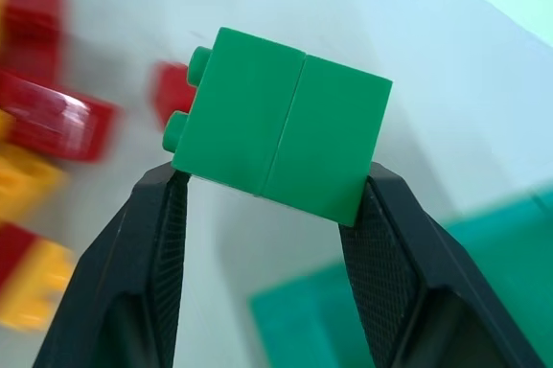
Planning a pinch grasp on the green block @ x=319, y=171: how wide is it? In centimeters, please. ~1.9 cm.
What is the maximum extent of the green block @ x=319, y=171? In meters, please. ~0.033 m.
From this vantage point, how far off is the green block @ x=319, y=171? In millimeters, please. ~79 mm.
